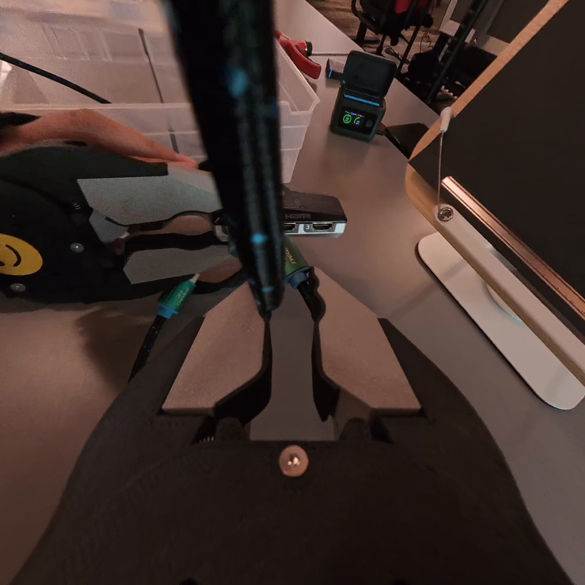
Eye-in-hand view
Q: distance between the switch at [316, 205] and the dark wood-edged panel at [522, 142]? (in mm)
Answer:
161
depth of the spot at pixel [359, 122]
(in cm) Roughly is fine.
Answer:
39
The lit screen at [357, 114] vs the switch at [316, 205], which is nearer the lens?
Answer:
switch
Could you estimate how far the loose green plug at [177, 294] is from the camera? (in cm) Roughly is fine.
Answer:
18
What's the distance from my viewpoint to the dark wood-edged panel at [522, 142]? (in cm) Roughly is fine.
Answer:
18
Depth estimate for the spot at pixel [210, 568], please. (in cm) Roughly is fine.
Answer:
4
